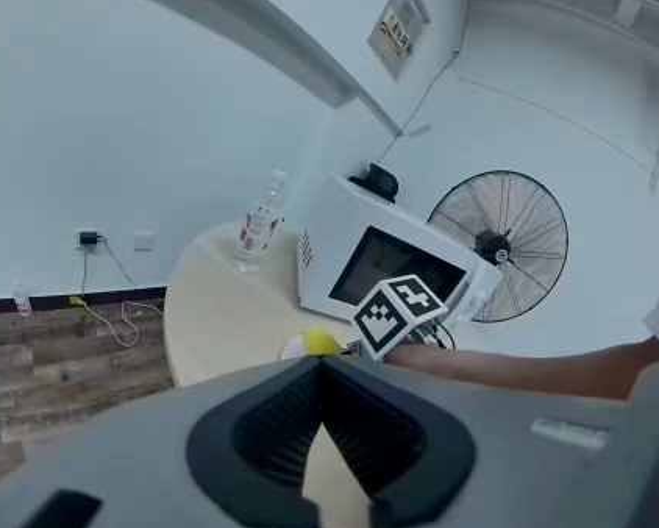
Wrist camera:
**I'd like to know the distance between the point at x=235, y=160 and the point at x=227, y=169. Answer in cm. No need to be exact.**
6 cm

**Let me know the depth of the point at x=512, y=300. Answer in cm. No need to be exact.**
106 cm

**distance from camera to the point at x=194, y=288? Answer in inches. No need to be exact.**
15 in

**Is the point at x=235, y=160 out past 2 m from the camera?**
no

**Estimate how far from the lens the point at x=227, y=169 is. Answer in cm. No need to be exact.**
103 cm

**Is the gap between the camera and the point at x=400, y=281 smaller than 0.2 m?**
no

